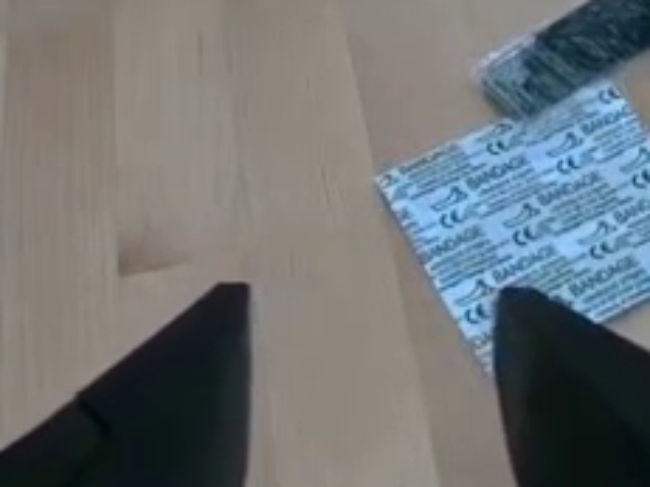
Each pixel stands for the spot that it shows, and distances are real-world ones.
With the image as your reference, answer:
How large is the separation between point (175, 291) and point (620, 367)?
239 millimetres

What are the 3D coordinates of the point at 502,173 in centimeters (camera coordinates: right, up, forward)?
(6.0, 2.4, 31.4)

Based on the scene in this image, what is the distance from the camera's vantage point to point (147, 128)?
0.345m

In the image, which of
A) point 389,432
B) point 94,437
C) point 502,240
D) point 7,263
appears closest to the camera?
point 94,437

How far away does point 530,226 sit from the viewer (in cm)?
30.3

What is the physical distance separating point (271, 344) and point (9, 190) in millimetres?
123

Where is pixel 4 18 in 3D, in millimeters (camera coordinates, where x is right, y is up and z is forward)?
(-139, 98, 385)

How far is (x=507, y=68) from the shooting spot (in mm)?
333

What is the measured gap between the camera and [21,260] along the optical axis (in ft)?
1.068

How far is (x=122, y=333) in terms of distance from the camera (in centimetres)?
30.6

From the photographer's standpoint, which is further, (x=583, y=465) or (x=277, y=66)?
(x=277, y=66)

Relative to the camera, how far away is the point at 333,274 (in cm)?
30.5

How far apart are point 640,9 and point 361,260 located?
0.143 m

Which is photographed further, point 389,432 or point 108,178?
point 108,178

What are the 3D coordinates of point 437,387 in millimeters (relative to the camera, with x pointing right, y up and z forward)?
(34, -43, 282)

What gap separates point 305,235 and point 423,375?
64 mm

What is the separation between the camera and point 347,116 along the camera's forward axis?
0.334m

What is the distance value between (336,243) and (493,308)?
5.7 centimetres

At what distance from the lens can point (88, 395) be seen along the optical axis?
0.076 metres

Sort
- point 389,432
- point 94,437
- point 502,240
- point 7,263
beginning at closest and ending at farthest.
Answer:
point 94,437 → point 389,432 → point 502,240 → point 7,263

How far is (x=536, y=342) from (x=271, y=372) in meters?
0.205

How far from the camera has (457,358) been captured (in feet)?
0.938

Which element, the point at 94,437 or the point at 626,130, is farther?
the point at 626,130
